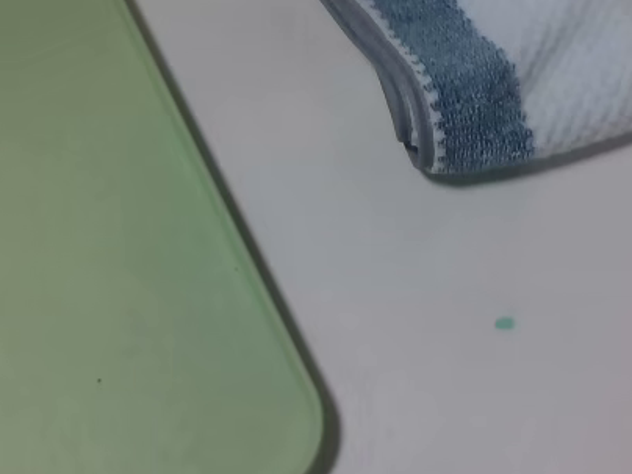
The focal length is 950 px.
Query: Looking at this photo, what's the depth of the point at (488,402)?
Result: Depth: 16.2 in.
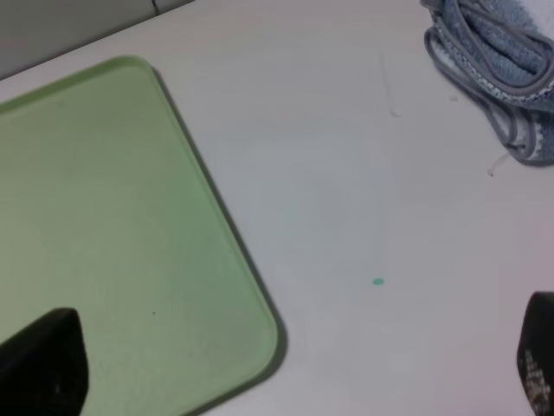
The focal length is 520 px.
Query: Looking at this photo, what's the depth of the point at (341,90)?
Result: Depth: 20.6 in.
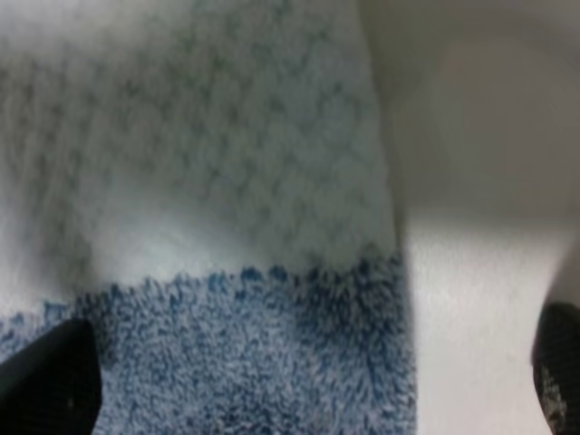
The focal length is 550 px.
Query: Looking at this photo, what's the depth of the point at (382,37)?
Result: Depth: 3.7 in.
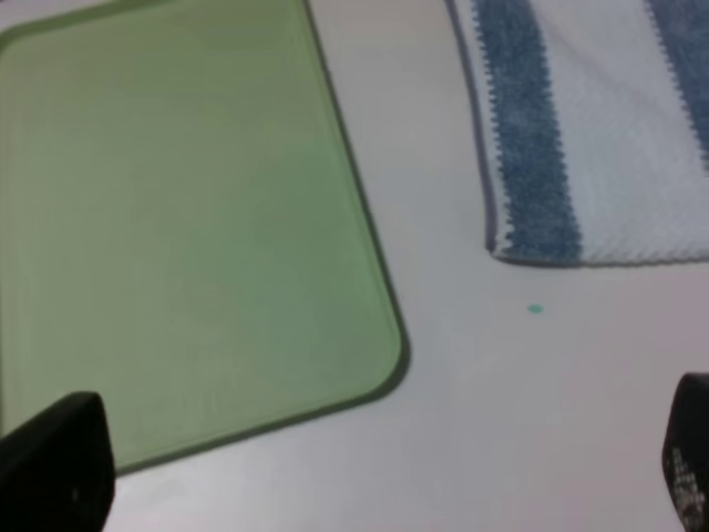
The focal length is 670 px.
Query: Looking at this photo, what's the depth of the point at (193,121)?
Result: Depth: 20.0 in.
